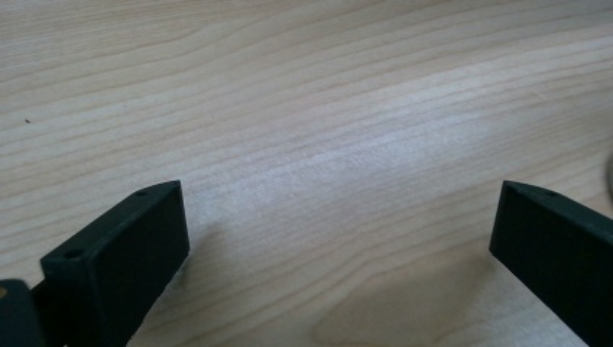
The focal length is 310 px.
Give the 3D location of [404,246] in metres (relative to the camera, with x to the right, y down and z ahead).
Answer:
(0.040, 0.030, 0.128)

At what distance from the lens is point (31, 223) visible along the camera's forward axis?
117 mm

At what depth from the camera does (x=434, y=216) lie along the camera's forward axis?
134mm

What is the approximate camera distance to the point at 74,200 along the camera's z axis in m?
0.12

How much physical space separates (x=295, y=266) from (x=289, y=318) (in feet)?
0.06

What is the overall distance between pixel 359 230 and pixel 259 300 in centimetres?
4.7

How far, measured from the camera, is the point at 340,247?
125mm

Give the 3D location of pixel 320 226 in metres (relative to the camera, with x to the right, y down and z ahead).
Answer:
(0.005, 0.021, 0.128)

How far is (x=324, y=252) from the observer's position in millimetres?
124

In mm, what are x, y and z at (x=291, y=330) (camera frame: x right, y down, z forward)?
(-6, 56, 112)

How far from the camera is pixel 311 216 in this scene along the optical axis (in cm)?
12.9

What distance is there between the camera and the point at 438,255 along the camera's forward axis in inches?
5.02

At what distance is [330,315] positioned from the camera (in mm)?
115

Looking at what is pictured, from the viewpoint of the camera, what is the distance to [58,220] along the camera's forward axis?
0.12 m
